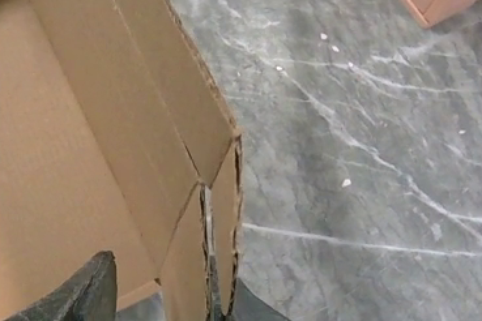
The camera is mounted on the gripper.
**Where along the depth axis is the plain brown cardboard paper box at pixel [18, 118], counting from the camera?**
283 mm

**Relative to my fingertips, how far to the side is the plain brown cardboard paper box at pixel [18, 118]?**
left 85 mm

